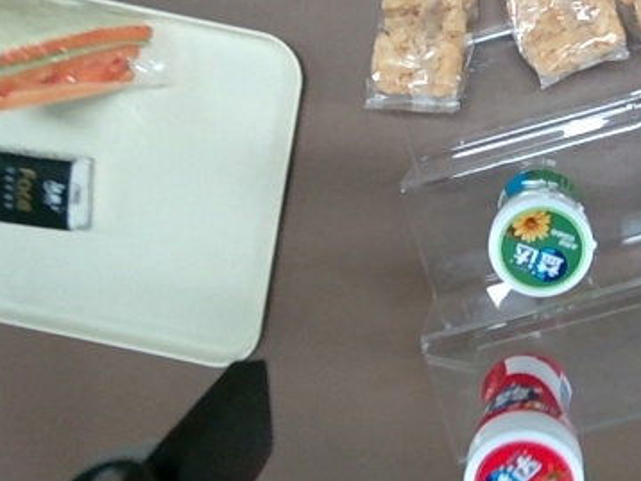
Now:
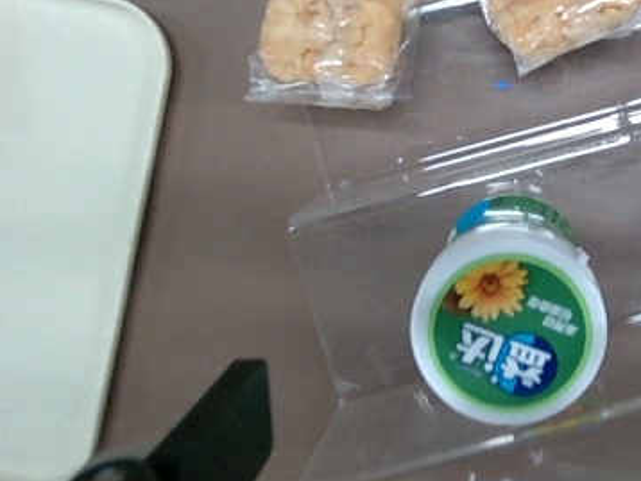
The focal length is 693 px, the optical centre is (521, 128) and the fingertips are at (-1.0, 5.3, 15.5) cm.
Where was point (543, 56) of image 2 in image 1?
[557, 75]
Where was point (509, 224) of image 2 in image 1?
[538, 190]
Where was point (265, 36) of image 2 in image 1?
[375, 65]
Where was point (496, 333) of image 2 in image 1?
[534, 248]
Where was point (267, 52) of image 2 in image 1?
[377, 76]
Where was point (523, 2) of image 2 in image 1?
[544, 38]
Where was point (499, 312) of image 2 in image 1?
[536, 237]
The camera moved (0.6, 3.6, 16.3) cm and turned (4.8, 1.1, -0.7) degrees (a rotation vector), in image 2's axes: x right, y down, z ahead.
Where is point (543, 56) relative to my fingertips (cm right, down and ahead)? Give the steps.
Same point in image 1: (557, 75)
Lens distortion: small
Without the rotation = (557, 75) rotated by (-4.8, -1.1, 0.7) degrees = (544, 134)
Parallax in y = 134 - 56 = 78 px
Pixels from centre = 134 - 128 = 6 px
Depth = (focal length * move down - pixels from centre * move ahead) / parallax = (693 * 3.6 - 6 * 16.3) / 78 = (2494.8 - 97.8) / 78 = 2397 / 78 = 30.7 cm
Right of the camera = (x - centre x) * depth / focal length = (543 - 521) * 30.7 / 693 = 1.0 cm
Down from the camera = (y - centre y) * depth / focal length = (56 - 128) * 30.7 / 693 = -3.2 cm
Offset = (right, down, depth) - fingertips = (1.0, -3.2, 30.7) - (-1.0, 5.3, 15.5) = (2.0, -8.5, 15.2) cm
Is that point where the fingertips would close? no
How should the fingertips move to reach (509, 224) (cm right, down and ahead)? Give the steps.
Same point in image 1: (538, 190)
Lens distortion: small
Without the rotation = (538, 190) rotated by (-4.8, -1.1, 0.7) degrees = (524, 249)
Parallax in y = 249 - 224 = 25 px
Pixels from centre = 249 - 128 = 121 px
Depth = (focal length * move down - pixels from centre * move ahead) / parallax = (693 * 3.6 - 121 * 16.3) / 25 = (2494.8 - 1972.3) / 25 = 522.5 / 25 = 20.9 cm
Right of the camera = (x - centre x) * depth / focal length = (509 - 521) * 20.9 / 693 = -0.4 cm
Down from the camera = (y - centre y) * depth / focal length = (224 - 128) * 20.9 / 693 = 2.9 cm
Offset = (right, down, depth) - fingertips = (-0.4, 2.9, 20.9) - (-1.0, 5.3, 15.5) = (0.6, -2.4, 5.4) cm
Is that point where the fingertips would close? no
